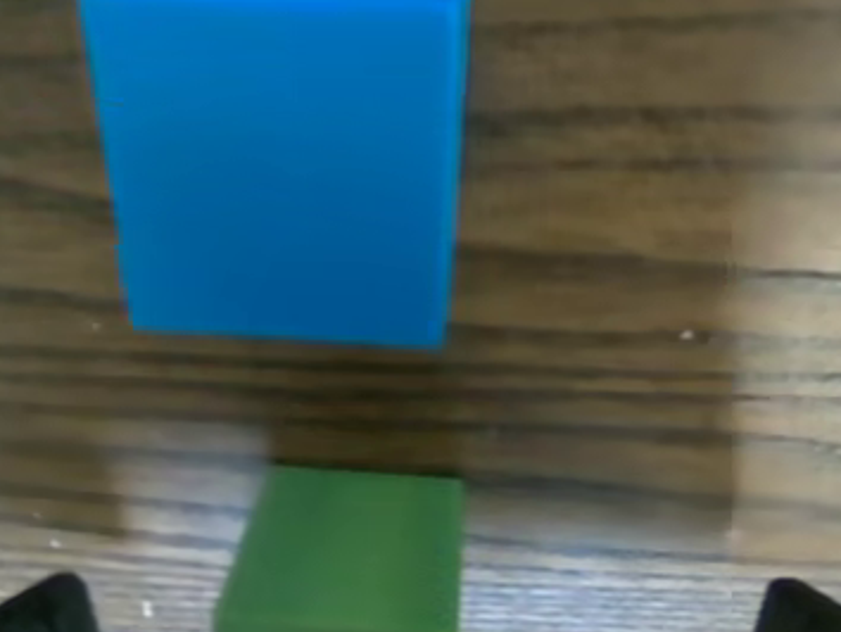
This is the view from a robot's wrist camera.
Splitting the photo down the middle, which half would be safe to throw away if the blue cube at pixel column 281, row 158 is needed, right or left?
right

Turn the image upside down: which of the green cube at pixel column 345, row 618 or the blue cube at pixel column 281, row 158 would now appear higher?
the green cube

